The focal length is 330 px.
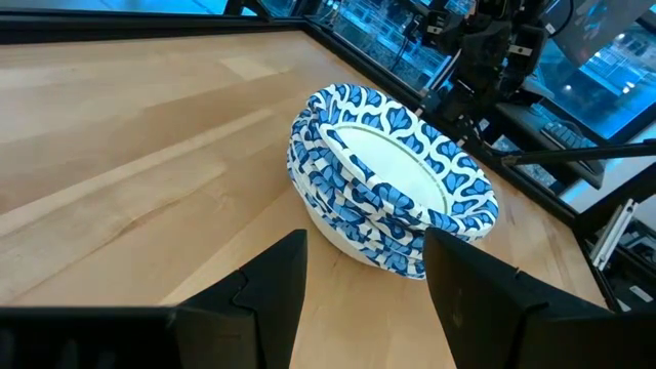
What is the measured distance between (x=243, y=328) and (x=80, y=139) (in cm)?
26.2

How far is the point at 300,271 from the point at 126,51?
0.365m

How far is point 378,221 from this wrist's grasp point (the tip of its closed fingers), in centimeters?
11.5

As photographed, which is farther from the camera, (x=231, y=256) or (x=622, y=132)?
(x=622, y=132)

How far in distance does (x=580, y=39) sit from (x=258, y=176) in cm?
120.9

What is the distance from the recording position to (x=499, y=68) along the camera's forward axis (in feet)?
1.801

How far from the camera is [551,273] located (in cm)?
49.8

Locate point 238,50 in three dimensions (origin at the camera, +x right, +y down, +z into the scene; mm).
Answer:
(-135, -199, 479)

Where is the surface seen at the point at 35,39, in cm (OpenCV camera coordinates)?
(-25.5, -12.8, 28.3)

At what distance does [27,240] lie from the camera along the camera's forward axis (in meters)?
0.181

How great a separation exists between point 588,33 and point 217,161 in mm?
1240

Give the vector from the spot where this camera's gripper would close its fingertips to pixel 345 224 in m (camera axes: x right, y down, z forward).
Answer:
(0.000, 0.007, 0.124)

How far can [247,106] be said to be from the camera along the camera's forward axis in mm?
389

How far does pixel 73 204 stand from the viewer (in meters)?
0.208

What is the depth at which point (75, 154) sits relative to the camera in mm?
233

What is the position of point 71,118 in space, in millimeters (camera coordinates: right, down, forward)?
(-200, -53, 252)

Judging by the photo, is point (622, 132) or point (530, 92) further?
point (622, 132)

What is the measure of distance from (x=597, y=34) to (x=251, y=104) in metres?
1.186

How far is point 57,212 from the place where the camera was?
19.9 cm

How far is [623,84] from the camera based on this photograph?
9.362ft

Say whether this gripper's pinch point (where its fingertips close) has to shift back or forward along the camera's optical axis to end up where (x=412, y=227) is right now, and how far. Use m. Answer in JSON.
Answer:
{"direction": "forward", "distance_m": 0.104}

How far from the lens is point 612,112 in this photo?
288.4 cm

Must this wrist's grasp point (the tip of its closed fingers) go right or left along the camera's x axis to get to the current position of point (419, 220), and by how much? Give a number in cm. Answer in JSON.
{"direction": "right", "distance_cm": 4.5}

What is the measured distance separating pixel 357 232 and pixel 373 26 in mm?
3296

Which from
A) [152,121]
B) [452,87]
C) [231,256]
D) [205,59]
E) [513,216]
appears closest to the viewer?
[231,256]

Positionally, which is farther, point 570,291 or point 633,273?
point 633,273

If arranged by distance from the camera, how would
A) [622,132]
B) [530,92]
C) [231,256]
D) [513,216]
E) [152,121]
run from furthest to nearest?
[622,132] → [530,92] → [513,216] → [152,121] → [231,256]
